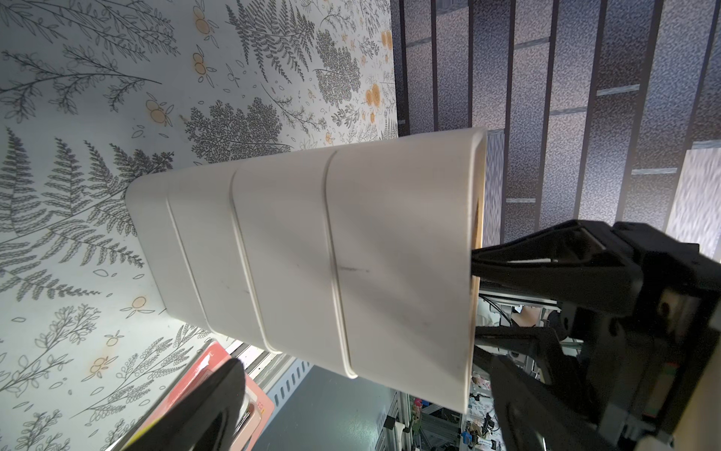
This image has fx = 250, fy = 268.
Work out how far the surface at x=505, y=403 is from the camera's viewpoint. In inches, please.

3.4 inches

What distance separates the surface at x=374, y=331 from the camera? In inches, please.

4.7 inches

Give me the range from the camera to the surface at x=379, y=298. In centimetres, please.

11.3 centimetres

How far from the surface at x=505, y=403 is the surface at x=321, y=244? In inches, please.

3.5 inches

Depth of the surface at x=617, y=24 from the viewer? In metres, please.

0.529 metres

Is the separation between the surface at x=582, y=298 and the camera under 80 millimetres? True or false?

false

